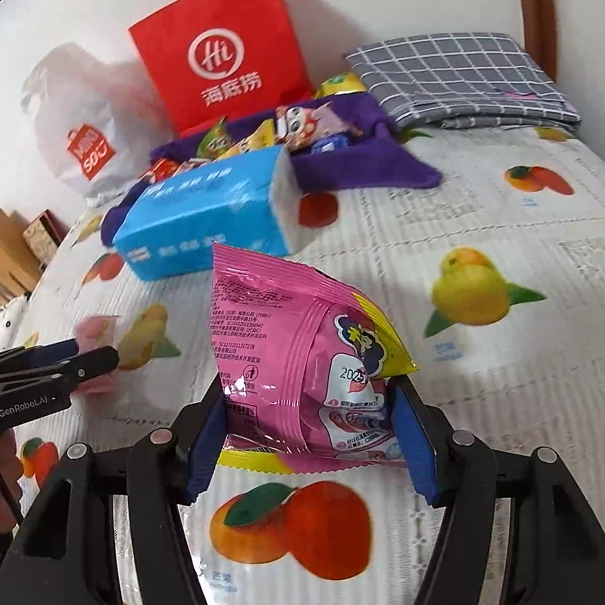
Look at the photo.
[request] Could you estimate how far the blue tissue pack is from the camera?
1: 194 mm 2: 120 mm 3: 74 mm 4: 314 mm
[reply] 1
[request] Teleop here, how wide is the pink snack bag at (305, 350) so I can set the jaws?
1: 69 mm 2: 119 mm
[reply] 1
